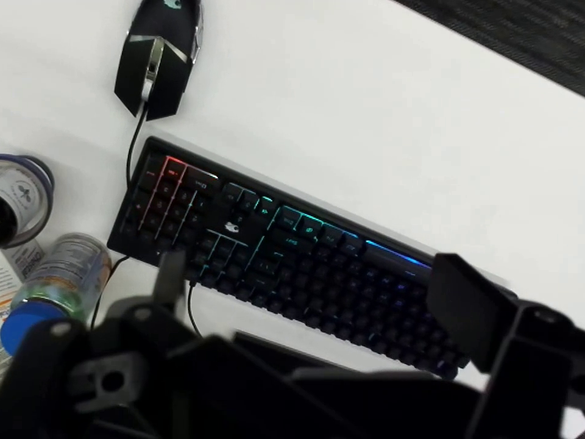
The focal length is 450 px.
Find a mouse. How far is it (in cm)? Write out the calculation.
Location: (163, 43)
Edges: (124, 42), (193, 67)
Apparent span = √((193 - 124)² + (67 - 42)²) = 73 px
Real span ≈ 6.2 cm
Depth = focal length × real span / apparent span = 450 × 6.2 / 73 = 38.2 cm
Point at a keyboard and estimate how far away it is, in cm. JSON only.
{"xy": [276, 252], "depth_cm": 48.2}
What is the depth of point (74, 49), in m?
0.413
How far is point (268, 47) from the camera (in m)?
0.409
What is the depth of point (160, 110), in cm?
41.7
